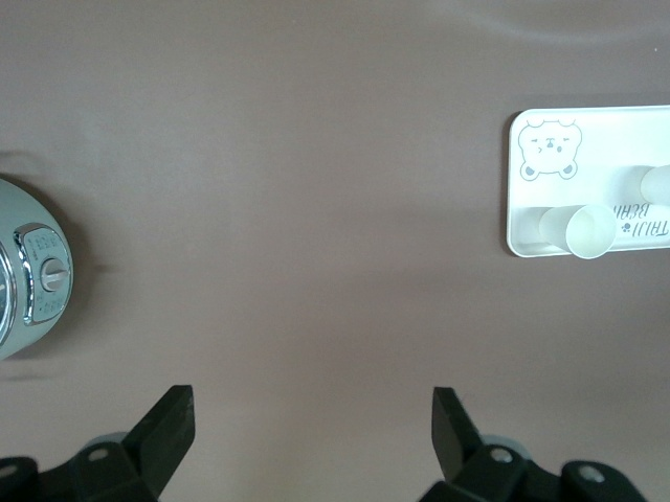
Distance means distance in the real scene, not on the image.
Measured point to point, pixel (497, 255) and pixel (257, 392) are 43.3 centimeters apart.
When pixel (162, 470) and pixel (257, 392) are compared by camera distance, the farther is pixel (257, 392).
The range from the camera to pixel (352, 88) is 56.8 centimeters.
Looking through the camera, pixel (497, 255) is about 63.5 centimeters away.
